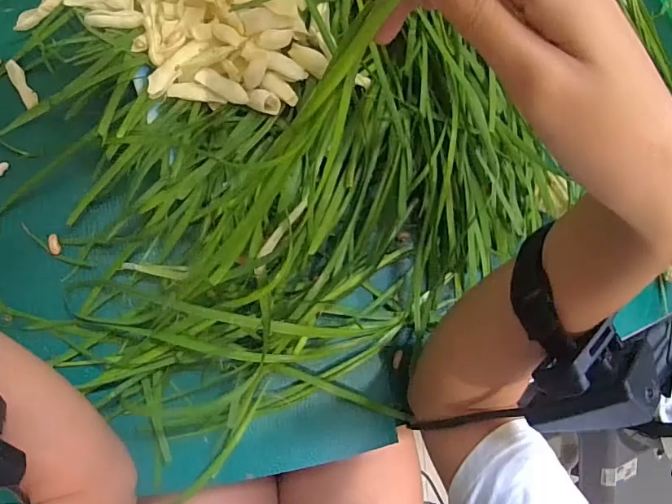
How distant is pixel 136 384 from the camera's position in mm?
311

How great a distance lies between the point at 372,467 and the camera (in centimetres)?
48.3

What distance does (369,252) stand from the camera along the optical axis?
0.347 metres

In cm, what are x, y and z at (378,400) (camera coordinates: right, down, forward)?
(3.6, 10.8, 36.1)

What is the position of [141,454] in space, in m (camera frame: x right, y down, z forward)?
(-0.130, 0.145, 0.313)

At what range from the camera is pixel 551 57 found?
12.4 cm

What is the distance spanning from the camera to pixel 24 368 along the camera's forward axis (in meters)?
0.212

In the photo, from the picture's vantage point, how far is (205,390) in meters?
0.323

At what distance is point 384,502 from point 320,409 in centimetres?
19.3

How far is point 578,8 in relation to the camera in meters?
0.114

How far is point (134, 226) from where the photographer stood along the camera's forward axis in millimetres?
318

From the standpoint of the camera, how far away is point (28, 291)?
0.307 m

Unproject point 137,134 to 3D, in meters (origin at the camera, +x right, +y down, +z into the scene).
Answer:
(-0.133, -0.082, 0.315)

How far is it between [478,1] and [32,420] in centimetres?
26.7
